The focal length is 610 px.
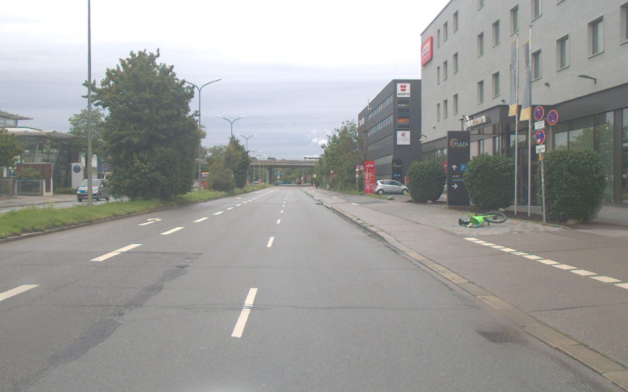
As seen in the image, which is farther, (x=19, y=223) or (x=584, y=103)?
(x=584, y=103)

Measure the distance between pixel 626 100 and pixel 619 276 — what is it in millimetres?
17709

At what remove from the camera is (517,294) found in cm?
833

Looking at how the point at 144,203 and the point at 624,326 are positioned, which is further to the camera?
the point at 144,203

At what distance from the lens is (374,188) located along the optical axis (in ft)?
213

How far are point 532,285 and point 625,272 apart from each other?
5.59 ft

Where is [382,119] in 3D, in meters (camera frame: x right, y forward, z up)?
(8.65, 76.94, 9.12)

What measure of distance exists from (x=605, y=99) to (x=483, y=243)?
48.7ft

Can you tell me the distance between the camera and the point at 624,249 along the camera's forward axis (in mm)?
11761

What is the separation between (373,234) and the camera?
18479 millimetres

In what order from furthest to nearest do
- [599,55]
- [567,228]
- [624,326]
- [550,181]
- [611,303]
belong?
1. [599,55]
2. [550,181]
3. [567,228]
4. [611,303]
5. [624,326]

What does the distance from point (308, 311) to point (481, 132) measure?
106 ft

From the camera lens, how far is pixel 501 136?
125 feet

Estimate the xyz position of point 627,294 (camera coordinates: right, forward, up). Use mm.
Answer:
(3973, 7839, -1190)

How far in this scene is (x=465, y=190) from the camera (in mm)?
30415

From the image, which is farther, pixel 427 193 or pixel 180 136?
pixel 427 193

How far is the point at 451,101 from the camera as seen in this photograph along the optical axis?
49.8 meters

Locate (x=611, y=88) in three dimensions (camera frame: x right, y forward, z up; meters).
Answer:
(12.21, 25.24, 4.23)

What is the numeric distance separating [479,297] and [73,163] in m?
75.2

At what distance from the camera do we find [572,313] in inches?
278

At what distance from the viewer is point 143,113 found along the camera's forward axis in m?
32.8

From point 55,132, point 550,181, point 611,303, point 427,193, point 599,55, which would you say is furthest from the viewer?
point 55,132

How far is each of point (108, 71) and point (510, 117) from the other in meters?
21.6
